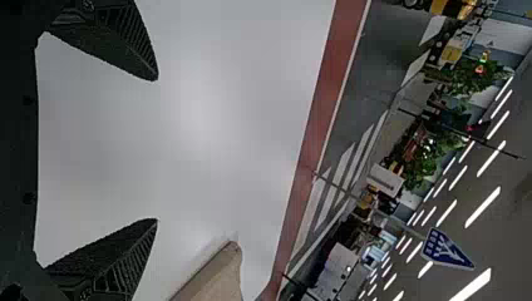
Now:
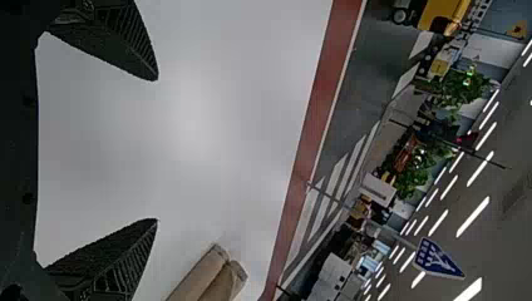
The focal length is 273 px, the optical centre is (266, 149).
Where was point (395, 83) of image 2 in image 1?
[405, 71]
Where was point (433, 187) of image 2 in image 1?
[441, 177]
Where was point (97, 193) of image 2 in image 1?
[76, 173]
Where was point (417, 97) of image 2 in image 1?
[426, 85]
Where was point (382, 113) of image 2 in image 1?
[390, 102]
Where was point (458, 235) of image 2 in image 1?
[467, 225]
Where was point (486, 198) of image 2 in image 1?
[497, 188]
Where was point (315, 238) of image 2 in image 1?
[321, 228]
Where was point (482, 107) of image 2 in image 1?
[494, 95]
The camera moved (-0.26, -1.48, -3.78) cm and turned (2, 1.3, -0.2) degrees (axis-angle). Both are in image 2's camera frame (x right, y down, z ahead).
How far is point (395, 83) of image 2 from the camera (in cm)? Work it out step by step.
Same point in image 1: (405, 71)
Lens distortion: small
Without the rotation = (405, 71) rotated by (-2, -1.3, 0.2) degrees = (396, 82)
Disparity in x = 396 - 395 = 1 px, too small to triangulate
Depth: about 543.0 cm
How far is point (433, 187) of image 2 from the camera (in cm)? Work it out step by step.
Same point in image 1: (441, 177)
Lens distortion: small
Without the rotation = (441, 177) rotated by (-2, -1.3, 0.2) degrees = (433, 187)
Disparity in x = 433 - 433 = 0 px, too small to triangulate
Depth: about 901.9 cm
